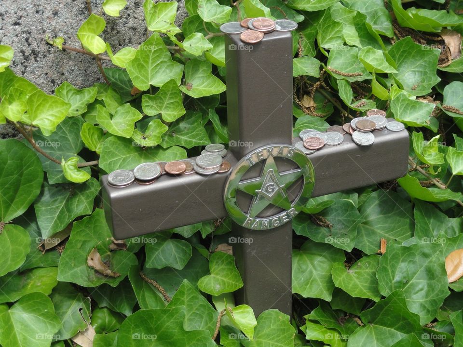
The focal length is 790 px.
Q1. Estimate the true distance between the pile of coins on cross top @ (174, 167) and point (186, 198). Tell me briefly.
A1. Looks like 1.1 inches.

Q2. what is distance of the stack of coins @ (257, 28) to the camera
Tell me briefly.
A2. Estimated at 24.7 inches.

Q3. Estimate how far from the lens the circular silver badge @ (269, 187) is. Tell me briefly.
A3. Approximately 26.6 inches.

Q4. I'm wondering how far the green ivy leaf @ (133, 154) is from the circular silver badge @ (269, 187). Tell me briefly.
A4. Just about 5.7 inches.

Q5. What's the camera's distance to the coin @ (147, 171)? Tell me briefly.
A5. Around 25.7 inches.

